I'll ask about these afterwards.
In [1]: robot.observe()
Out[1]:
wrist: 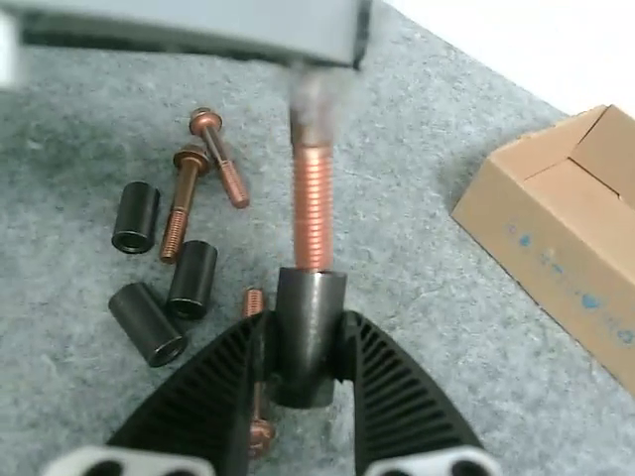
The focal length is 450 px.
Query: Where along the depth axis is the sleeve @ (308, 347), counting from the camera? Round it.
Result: 0.12 meters
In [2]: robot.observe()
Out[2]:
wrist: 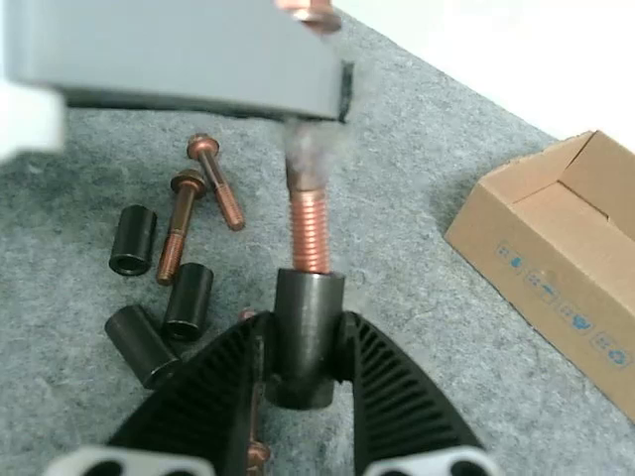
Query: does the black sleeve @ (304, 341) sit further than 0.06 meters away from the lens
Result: yep
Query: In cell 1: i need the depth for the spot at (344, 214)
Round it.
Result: 0.27 meters
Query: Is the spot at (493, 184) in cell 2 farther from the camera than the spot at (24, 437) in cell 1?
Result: yep
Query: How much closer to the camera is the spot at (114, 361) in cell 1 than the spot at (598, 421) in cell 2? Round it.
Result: 0.04 meters
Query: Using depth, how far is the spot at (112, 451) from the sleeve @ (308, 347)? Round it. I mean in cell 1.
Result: 0.05 meters
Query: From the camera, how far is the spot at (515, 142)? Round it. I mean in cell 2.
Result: 0.41 meters
